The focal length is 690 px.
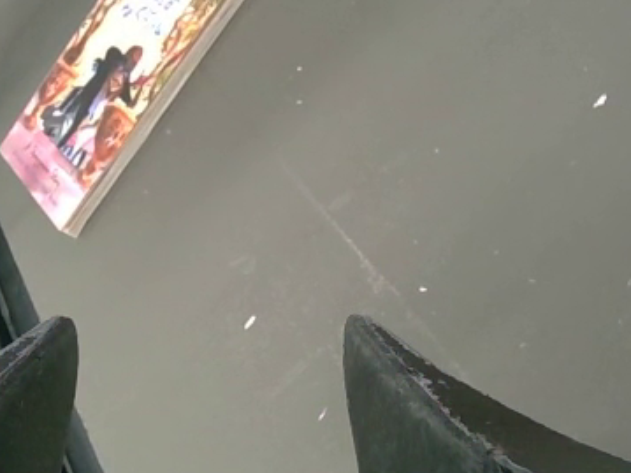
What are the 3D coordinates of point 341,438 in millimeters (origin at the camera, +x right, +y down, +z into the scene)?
(11, 89, 307)

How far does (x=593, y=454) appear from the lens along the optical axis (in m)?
0.084

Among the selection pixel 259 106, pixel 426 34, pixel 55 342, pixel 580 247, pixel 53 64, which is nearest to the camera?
pixel 55 342

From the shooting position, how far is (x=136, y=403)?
366 millimetres

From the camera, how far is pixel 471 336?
295 mm

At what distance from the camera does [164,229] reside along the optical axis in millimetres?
396

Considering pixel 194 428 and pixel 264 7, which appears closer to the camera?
pixel 194 428

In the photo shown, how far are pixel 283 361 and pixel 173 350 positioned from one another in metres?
0.070

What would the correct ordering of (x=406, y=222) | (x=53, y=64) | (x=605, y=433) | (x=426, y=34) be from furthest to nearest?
(x=53, y=64)
(x=426, y=34)
(x=406, y=222)
(x=605, y=433)

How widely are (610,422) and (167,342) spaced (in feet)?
0.704

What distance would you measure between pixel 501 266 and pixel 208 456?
0.165 meters

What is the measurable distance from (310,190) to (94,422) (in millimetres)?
178

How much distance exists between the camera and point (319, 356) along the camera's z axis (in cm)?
32.5

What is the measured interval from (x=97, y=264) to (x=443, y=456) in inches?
14.16

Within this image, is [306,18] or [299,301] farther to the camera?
[306,18]

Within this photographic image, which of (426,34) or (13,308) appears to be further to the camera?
(13,308)

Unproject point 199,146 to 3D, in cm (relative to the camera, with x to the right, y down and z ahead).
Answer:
(-6.9, -5.3, 40.3)

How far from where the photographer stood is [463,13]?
13.62 inches

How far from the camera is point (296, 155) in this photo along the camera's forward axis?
0.367m

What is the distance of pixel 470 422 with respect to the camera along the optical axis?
3.62 inches

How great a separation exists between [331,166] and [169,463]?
0.173 metres

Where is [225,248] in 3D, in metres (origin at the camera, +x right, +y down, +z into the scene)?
(-0.049, 0.007, 0.370)

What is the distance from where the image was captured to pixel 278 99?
1.264 ft
